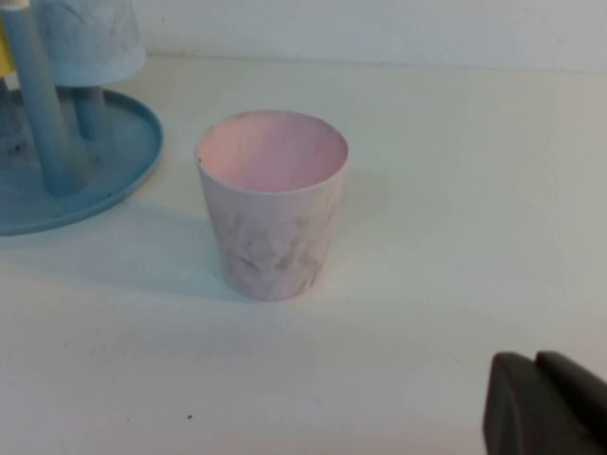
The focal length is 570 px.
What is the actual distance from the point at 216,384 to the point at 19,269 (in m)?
0.126

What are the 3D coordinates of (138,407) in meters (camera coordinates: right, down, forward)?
(-0.070, 0.077, 0.256)

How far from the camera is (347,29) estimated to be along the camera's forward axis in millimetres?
520

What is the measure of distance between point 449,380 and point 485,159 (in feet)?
0.661

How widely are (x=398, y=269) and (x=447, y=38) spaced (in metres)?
0.286

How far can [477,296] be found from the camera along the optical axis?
32.4cm

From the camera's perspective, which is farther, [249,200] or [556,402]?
[249,200]

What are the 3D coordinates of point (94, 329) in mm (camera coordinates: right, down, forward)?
(-99, 47, 283)

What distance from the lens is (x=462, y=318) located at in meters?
0.311

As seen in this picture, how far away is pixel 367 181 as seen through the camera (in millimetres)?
392

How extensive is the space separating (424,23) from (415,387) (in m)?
0.359

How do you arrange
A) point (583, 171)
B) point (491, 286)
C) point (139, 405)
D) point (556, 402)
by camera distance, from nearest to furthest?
point (556, 402) → point (139, 405) → point (491, 286) → point (583, 171)

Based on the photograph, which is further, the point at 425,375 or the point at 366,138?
the point at 366,138

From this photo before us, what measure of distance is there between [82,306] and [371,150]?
0.232 meters

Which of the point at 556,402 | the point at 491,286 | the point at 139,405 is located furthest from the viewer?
the point at 491,286

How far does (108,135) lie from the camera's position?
416 mm

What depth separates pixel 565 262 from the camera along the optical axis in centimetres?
35.1

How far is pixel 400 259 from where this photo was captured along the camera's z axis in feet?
1.117

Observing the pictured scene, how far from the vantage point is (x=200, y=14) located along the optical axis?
1.668 feet

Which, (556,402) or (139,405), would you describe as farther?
(139,405)

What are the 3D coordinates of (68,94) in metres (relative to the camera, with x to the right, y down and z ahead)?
(-0.165, -0.102, 0.418)

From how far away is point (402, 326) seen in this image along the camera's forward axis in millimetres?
303

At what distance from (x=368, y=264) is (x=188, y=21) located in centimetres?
30.9
